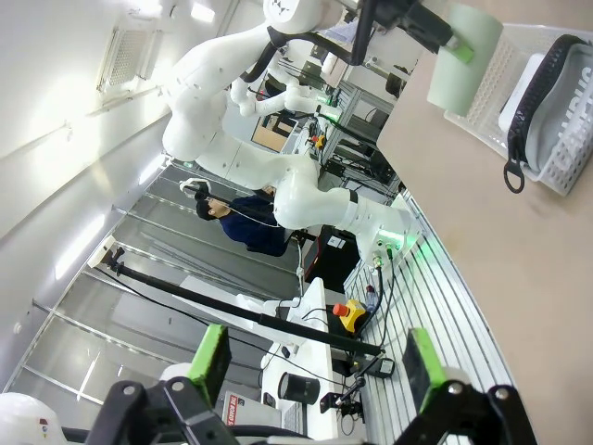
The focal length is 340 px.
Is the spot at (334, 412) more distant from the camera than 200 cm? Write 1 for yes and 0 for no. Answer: 0
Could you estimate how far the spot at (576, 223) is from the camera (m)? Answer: It's roughly 0.305 m from the lens.
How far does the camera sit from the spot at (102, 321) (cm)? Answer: Close to 317.3 cm.
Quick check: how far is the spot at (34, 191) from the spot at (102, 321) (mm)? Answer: approx 1551 mm
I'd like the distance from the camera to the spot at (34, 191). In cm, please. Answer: Roughly 241.7 cm.
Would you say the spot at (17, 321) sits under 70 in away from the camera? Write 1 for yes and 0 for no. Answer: 0
